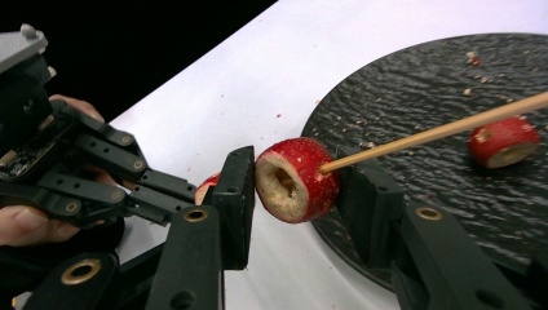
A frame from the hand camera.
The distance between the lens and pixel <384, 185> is 7cm.
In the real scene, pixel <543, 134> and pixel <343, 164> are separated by 16cm, point to point.
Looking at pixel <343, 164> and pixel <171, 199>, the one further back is pixel <171, 199>.
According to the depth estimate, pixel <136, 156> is 17cm from the camera.
